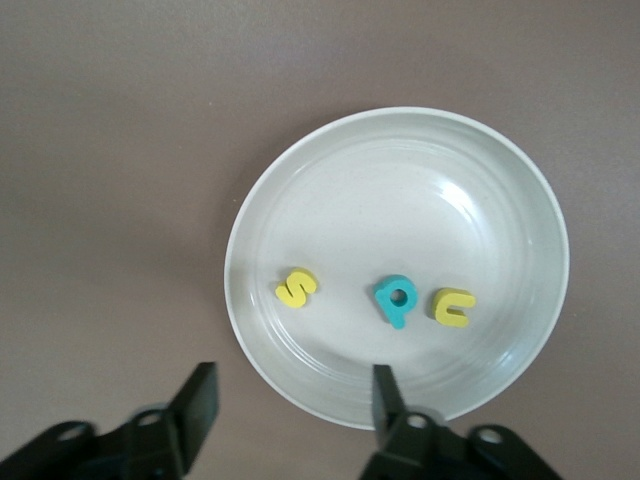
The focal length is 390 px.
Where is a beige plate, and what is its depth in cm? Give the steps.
Pixel: (399, 201)
Endpoints: (224, 286), (568, 246)
Size in the image = √((568 − 224)² + (286 − 246)²) = 346 px
Real size ≈ 19.6 cm
Distance = focal length × real size ÷ size in the image = 390 × 19.6 ÷ 346 = 22.1 cm
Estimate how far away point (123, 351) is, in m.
0.261
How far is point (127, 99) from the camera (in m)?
0.219
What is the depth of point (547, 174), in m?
0.231
